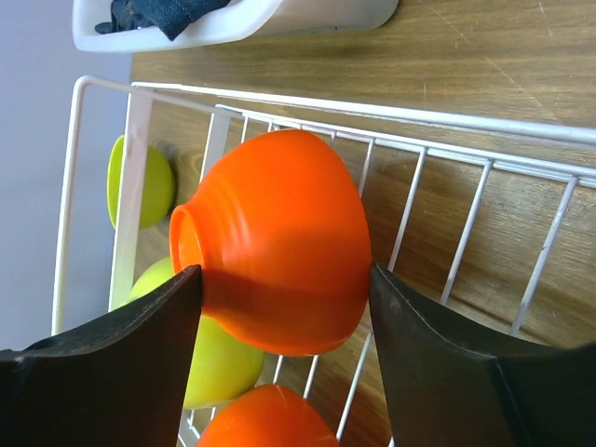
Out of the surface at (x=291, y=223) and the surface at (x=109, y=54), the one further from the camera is the surface at (x=109, y=54).
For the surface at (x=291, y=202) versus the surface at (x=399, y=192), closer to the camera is the surface at (x=291, y=202).
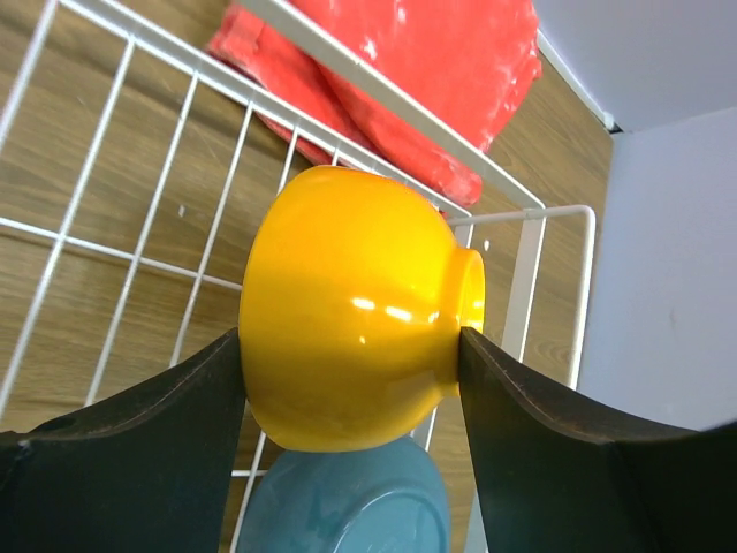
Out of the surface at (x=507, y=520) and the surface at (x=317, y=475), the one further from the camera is the surface at (x=317, y=475).
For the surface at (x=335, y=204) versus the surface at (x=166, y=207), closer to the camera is the surface at (x=335, y=204).
